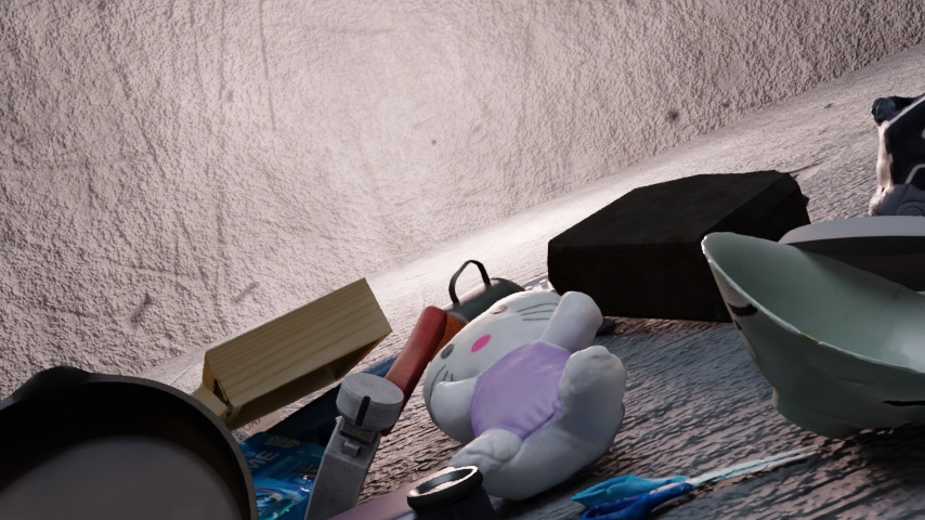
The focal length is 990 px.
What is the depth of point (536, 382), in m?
0.614
